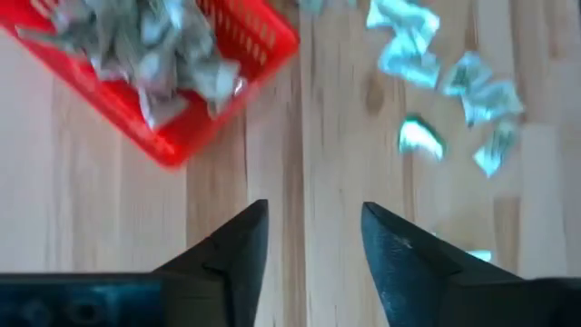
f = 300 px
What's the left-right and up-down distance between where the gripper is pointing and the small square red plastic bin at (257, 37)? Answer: Go 35 mm left and 70 mm up.
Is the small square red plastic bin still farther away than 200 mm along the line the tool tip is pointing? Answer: no
